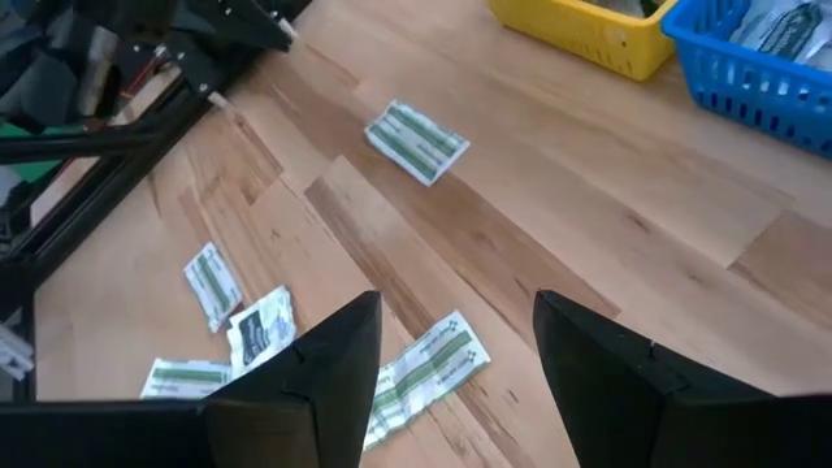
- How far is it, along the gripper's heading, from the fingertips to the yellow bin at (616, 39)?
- Estimated 14cm.
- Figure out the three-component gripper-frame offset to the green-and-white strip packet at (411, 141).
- It needs 2cm left, 1cm up and 22cm forward.
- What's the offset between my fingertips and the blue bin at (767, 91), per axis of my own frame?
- Head 13cm right, 5cm up and 9cm forward.
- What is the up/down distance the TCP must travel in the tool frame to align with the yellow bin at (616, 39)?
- Should be 7cm up.
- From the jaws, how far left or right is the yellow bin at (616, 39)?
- For the yellow bin at (616, 39): 9cm right.
